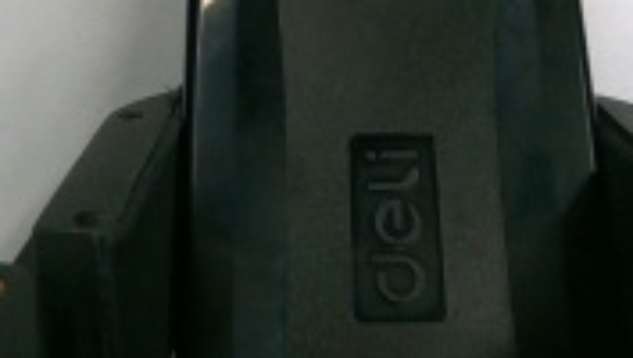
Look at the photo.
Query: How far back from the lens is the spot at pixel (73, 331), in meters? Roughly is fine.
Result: about 0.07 m
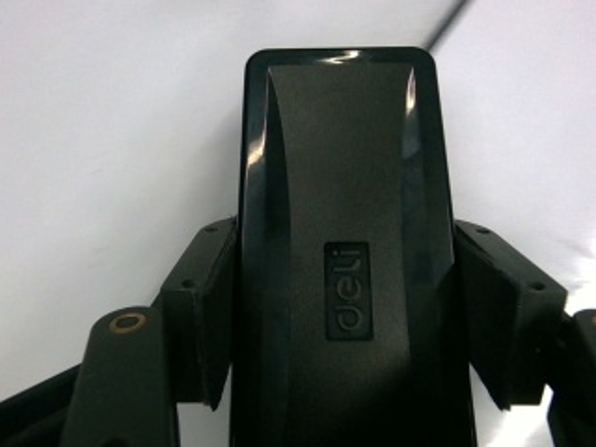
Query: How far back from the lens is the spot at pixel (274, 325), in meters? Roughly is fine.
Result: about 0.07 m
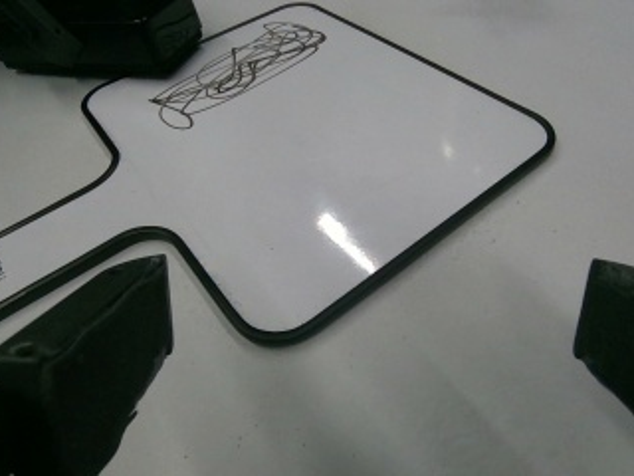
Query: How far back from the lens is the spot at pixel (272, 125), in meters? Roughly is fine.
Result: about 0.21 m
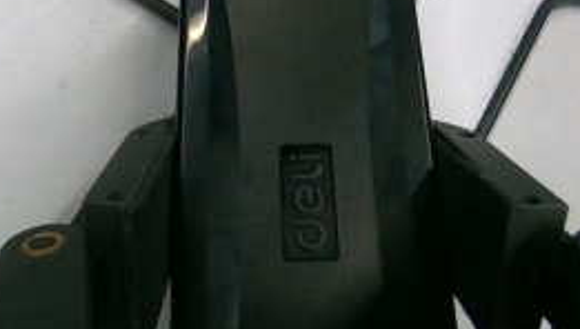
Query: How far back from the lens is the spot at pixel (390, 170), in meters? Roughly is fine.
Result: about 0.08 m
